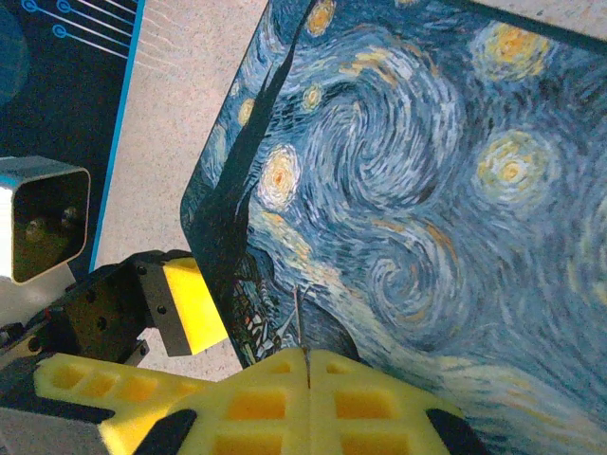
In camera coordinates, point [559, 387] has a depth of 6 centimeters.
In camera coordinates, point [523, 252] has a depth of 7 centimeters.
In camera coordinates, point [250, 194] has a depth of 14 centimeters.
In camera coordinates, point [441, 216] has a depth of 8 centimeters.
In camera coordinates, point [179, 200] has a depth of 37 centimeters.
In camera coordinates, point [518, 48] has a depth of 7 centimeters.
